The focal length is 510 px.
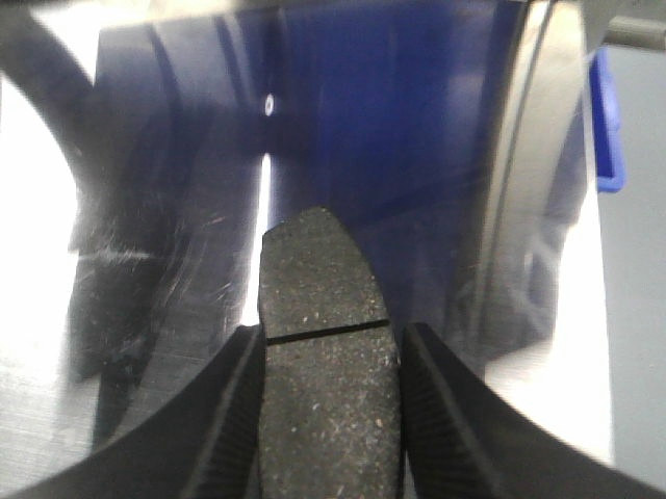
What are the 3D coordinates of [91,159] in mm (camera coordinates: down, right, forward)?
(-52, -170, 366)

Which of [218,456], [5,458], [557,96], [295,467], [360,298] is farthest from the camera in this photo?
[557,96]

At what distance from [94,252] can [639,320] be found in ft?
3.653

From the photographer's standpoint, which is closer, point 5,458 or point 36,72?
point 5,458

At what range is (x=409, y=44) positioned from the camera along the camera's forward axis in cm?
39.5

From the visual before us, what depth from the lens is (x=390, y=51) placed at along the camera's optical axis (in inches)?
15.47

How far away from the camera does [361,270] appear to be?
0.147 m

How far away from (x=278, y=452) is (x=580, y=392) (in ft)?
0.707

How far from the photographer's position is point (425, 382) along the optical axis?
0.097 m

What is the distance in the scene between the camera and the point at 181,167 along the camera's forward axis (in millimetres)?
355

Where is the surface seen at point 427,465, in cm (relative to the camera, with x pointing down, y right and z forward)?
(4.3, 1.7, 9.4)

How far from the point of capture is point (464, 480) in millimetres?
71

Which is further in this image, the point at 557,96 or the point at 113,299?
the point at 557,96

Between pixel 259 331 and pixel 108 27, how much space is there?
16.01 inches

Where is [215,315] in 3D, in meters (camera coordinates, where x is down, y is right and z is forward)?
(0.048, -0.067, 0.299)

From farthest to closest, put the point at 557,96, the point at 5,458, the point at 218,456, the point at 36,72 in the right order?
the point at 36,72, the point at 557,96, the point at 5,458, the point at 218,456

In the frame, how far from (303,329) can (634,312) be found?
1170mm

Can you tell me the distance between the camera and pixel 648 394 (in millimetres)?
1019

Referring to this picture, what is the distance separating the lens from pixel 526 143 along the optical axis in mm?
341

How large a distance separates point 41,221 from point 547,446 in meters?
0.352

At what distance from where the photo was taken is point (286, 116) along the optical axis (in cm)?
37.1

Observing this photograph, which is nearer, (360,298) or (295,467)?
(295,467)

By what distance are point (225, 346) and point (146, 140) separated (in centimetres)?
29.3
